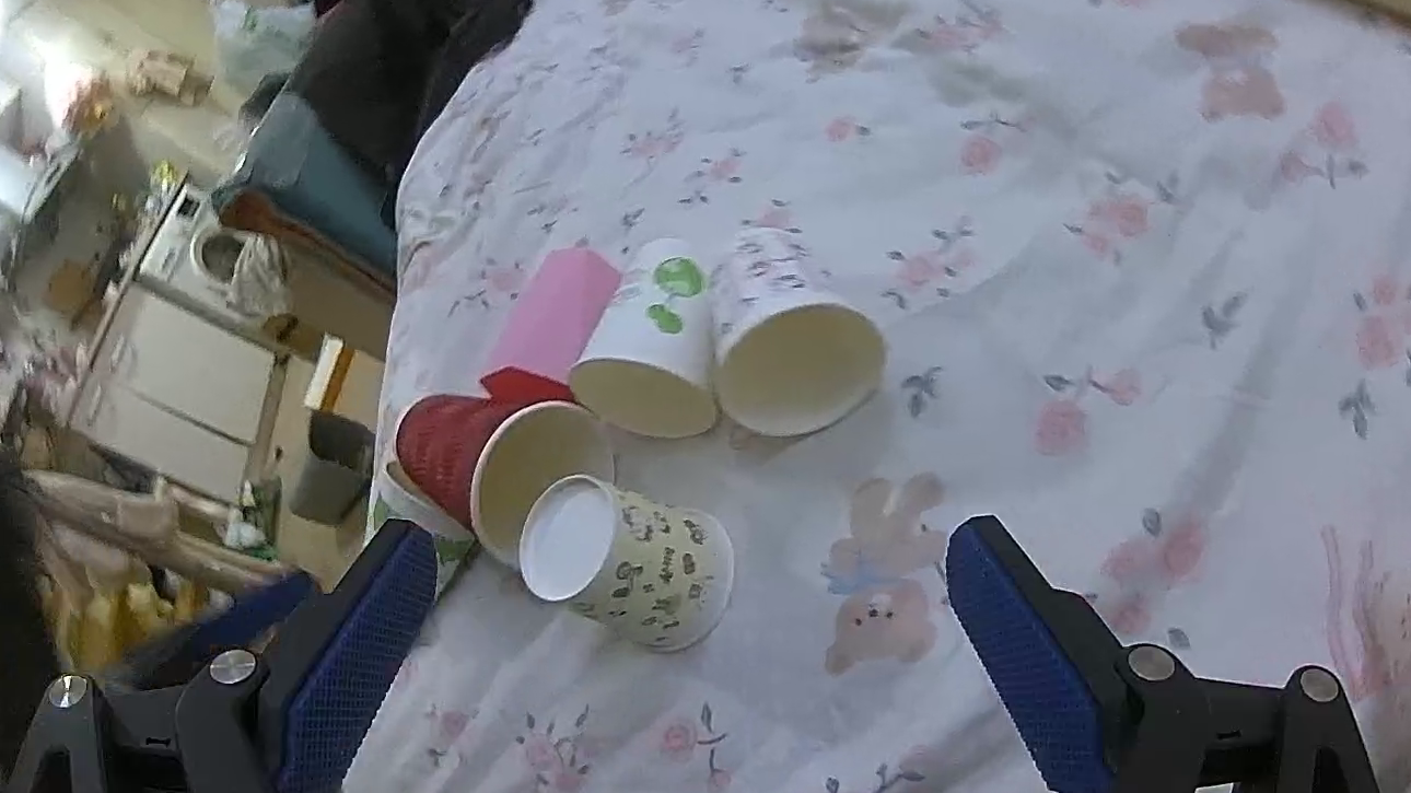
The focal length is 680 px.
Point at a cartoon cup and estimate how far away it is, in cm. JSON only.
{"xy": [641, 374], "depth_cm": 29.6}
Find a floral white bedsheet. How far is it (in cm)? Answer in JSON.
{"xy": [1224, 266], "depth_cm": 19.2}
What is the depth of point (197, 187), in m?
2.454
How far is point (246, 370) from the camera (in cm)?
237.8
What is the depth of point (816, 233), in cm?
34.7
